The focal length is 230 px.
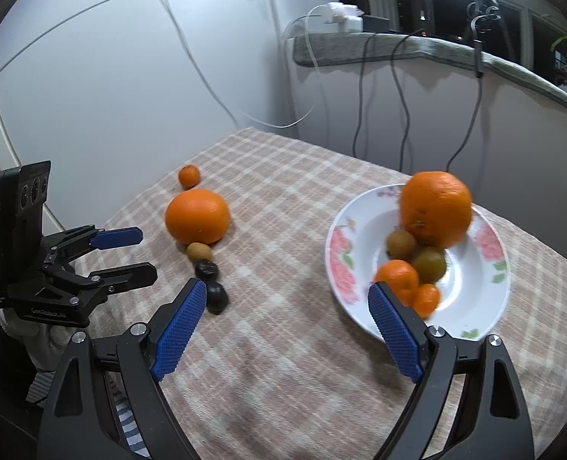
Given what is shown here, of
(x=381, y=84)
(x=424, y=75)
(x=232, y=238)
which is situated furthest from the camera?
(x=381, y=84)

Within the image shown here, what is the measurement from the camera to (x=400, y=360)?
69 millimetres

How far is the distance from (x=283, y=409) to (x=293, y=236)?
173 millimetres

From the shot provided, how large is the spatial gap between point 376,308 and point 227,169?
33.9cm

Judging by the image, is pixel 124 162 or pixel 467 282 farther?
pixel 124 162

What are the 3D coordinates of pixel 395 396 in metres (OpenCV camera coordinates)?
(0.081, 0.123, 0.122)

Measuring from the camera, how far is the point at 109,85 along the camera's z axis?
25.0 cm

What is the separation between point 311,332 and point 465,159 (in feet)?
1.405

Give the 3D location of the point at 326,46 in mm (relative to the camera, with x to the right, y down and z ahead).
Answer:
(92, -392, 373)

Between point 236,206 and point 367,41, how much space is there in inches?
15.61

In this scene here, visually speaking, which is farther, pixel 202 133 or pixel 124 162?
pixel 202 133

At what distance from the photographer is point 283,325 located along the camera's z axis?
18.1 cm

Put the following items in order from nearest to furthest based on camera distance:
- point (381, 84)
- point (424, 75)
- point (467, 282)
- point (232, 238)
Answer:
point (467, 282) → point (232, 238) → point (424, 75) → point (381, 84)

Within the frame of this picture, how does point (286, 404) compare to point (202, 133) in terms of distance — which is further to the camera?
point (202, 133)

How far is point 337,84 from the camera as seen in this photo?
43.7cm

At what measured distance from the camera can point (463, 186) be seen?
152 mm

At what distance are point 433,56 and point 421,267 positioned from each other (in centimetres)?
35.7

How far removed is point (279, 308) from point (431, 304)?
12.6 centimetres

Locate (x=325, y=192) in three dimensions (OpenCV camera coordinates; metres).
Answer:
(0.054, -0.047, 0.289)

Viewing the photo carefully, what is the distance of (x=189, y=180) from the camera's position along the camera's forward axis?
13.72 inches

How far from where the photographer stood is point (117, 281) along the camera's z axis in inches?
5.01

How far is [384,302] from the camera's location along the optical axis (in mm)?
93

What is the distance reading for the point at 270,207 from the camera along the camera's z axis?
28.7cm
